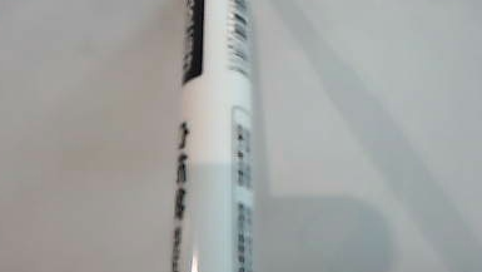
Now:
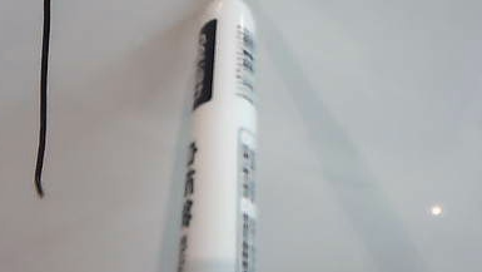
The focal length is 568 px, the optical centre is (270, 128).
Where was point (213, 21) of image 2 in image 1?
moved
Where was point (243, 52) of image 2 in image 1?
moved
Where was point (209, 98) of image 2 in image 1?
moved
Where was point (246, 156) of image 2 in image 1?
moved
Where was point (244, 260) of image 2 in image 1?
moved
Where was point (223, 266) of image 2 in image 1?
moved
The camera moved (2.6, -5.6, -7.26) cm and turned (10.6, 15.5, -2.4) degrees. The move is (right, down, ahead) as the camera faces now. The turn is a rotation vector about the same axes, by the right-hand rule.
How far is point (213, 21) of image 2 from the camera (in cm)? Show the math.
Same point in image 1: it moved, so can't triangulate
Depth by eye ≈ 13.6 cm
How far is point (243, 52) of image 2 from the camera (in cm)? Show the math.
Same point in image 1: it moved, so can't triangulate
Depth by eye ≈ 13.2 cm
